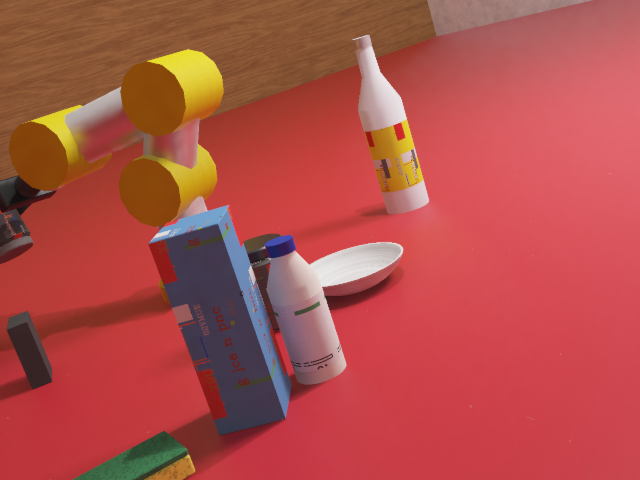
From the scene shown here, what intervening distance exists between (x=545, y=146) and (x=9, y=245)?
99.5 centimetres

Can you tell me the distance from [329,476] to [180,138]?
2.226ft

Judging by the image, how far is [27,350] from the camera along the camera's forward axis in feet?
3.548

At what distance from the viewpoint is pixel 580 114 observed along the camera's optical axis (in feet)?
5.679

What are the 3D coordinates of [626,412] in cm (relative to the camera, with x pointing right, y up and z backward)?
(23.6, -13.3, -62.4)

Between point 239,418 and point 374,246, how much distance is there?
1.412 ft

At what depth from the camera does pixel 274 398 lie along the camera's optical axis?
0.779 meters

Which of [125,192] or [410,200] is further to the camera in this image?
[410,200]

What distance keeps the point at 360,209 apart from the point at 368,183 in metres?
0.210

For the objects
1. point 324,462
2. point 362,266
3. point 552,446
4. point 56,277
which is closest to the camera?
point 552,446

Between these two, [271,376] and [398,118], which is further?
[398,118]

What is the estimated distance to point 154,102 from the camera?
1.165 m

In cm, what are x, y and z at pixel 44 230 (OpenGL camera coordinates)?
(-83.9, 2.9, -247.0)

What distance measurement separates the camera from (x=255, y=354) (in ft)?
2.519

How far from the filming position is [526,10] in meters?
5.051

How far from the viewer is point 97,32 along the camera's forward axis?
448.5 centimetres

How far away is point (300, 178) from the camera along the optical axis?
2.006 metres
